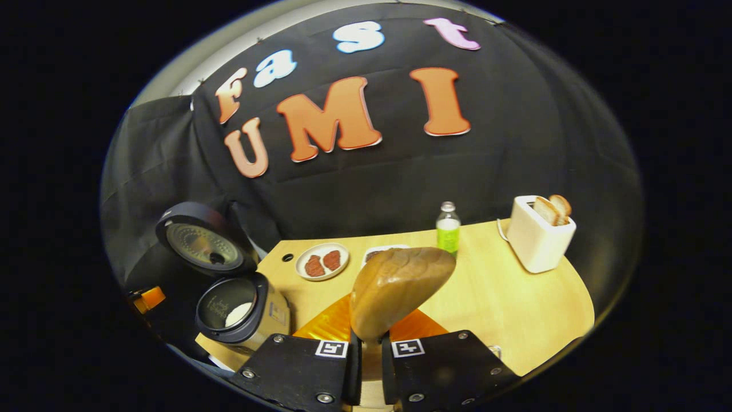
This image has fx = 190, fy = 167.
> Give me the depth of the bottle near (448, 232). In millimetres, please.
The depth is 426 millimetres.
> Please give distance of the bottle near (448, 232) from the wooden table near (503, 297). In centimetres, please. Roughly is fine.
approx 25 centimetres
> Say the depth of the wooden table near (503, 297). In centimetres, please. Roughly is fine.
Roughly 29 centimetres.
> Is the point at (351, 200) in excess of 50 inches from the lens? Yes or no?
No.
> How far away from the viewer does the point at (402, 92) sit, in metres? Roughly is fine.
Roughly 0.50 metres from the viewpoint.
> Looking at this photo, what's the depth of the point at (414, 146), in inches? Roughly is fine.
23 inches from the camera.
